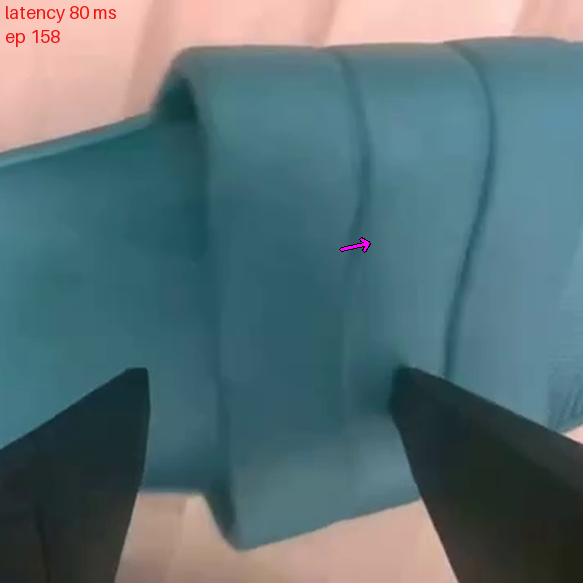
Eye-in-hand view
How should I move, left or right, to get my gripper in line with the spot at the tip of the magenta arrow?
Right.

